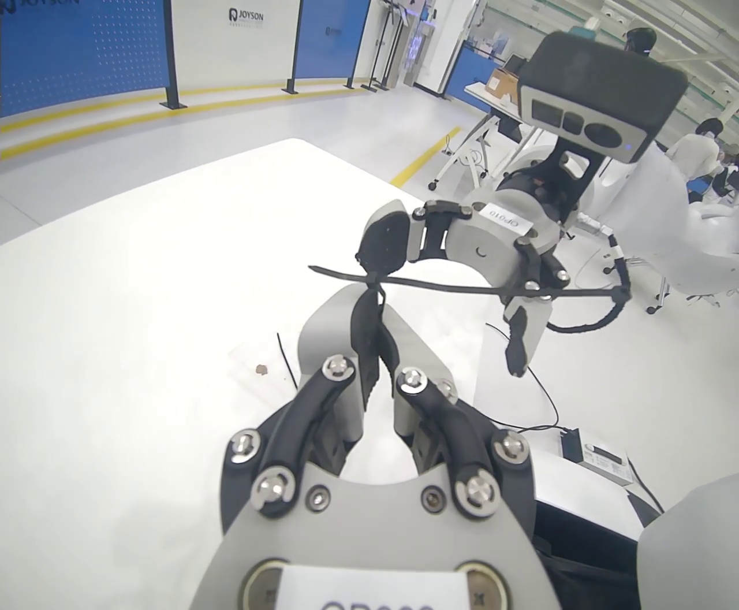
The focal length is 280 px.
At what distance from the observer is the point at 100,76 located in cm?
143.5

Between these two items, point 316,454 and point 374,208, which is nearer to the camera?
point 316,454

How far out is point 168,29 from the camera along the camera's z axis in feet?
5.259

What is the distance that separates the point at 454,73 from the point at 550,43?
19.439ft

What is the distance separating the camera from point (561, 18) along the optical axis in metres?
3.710

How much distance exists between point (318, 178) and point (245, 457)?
0.635 metres

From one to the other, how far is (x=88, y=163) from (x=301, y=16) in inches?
97.54

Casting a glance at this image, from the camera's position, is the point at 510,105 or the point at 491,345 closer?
the point at 491,345

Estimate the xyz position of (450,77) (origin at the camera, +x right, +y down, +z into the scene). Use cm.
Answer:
(124.2, -387.1, 451.8)

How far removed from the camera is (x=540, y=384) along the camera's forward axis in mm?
1308

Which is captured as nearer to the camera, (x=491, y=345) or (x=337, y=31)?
(x=491, y=345)

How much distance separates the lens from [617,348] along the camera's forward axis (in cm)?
169.2

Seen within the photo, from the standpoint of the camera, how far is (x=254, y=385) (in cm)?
28.4

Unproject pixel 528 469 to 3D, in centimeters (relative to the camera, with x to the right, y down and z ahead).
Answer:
(3.8, 4.2, 6.8)

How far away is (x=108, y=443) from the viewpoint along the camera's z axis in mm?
212

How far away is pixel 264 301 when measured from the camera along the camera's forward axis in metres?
0.357

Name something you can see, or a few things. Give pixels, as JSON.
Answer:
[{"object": "black zip tie", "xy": [438, 284]}]

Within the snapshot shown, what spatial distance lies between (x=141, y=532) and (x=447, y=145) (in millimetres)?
3889
